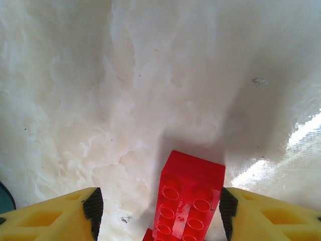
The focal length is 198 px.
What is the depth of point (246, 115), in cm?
9.1
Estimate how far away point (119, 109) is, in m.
0.12
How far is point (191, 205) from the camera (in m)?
0.10
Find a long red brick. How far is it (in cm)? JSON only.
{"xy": [193, 201], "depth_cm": 9.7}
